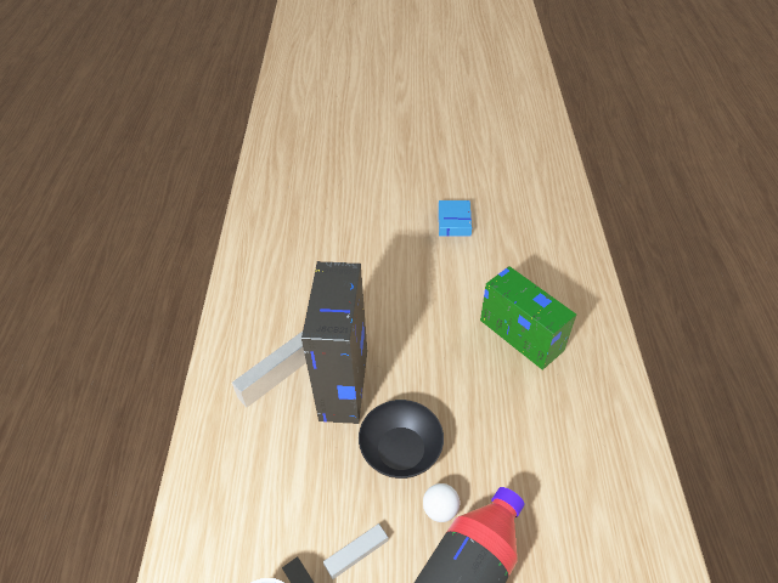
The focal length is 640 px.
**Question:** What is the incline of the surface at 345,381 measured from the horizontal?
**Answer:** Approximately 90 degrees.

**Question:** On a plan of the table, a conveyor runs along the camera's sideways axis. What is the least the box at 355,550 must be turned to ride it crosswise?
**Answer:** Approximately 57 degrees.

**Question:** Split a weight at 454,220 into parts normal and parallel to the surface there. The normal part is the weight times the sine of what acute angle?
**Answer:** Approximately 90 degrees.

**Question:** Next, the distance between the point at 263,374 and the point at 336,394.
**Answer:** Approximately 4.1 inches.

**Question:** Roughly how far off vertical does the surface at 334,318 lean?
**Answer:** Approximately 90 degrees.

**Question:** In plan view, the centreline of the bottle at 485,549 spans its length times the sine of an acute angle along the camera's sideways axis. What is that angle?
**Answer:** Approximately 36 degrees.

